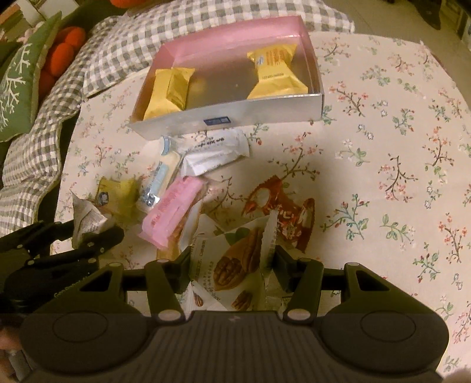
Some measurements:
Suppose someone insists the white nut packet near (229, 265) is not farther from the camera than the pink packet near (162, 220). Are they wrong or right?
Right

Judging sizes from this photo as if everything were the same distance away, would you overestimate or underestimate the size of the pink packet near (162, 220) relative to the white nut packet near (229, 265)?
Underestimate

